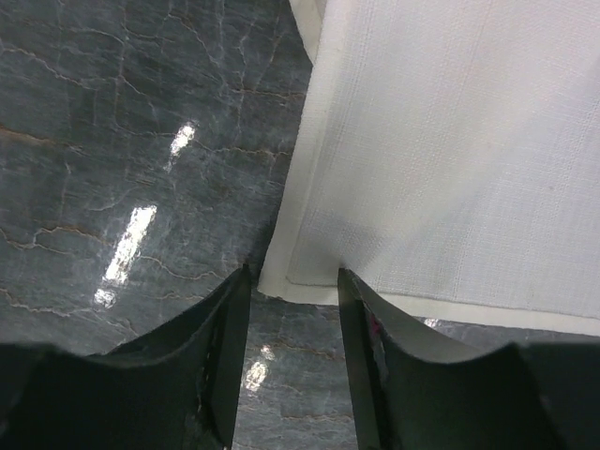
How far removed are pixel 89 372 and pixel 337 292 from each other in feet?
0.391

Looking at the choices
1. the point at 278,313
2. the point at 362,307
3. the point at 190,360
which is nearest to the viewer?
the point at 190,360

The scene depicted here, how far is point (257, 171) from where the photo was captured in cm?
14.7

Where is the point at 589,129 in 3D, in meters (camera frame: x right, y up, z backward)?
(0.125, 0.041, -0.156)

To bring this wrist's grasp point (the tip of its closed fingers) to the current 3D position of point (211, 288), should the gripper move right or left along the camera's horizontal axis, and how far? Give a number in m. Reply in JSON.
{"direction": "left", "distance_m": 0.034}

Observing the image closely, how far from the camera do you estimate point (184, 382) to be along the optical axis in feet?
0.198

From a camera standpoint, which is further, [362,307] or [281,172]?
[281,172]

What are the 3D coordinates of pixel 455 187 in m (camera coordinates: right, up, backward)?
(0.067, 0.017, -0.155)

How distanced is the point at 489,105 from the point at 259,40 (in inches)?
3.78

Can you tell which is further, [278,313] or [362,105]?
[278,313]

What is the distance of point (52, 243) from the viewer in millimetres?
145

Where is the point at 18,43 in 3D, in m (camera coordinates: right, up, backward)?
(-0.102, 0.066, -0.132)

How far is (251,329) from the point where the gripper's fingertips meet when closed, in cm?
3.1

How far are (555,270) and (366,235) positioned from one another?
91 mm

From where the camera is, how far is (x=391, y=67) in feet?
0.442

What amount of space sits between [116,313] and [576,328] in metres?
0.209

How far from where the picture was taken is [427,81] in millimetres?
138

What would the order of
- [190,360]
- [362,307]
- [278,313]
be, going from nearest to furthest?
[190,360], [362,307], [278,313]

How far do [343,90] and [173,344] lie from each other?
0.344 ft

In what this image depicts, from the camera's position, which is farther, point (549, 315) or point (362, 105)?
point (549, 315)

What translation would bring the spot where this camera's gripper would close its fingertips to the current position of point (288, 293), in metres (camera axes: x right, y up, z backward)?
(-0.002, -0.008, -0.007)

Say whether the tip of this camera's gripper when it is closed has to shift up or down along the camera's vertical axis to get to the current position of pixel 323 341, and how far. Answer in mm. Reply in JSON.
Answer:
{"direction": "down", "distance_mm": 30}

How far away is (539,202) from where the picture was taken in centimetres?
16.0

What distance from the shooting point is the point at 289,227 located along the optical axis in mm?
150

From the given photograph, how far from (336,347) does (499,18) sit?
0.150 metres

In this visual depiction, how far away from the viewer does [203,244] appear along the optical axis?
15.0 cm

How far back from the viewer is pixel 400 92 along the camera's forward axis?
13.8cm
